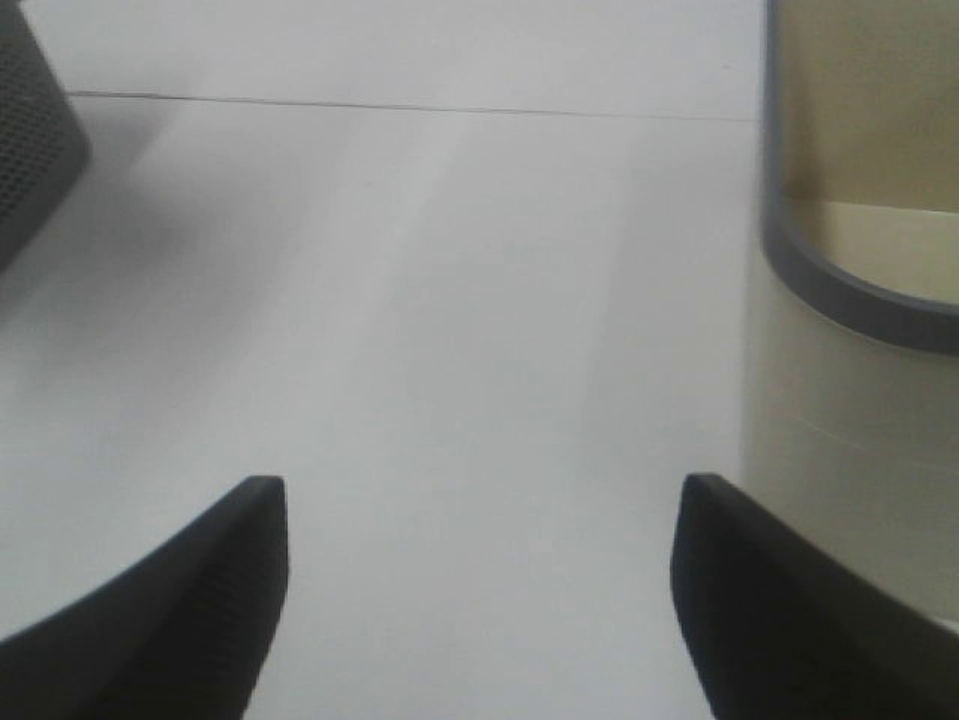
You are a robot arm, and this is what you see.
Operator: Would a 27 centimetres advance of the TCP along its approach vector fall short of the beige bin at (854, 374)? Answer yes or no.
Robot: No
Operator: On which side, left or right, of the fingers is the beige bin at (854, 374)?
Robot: Right!
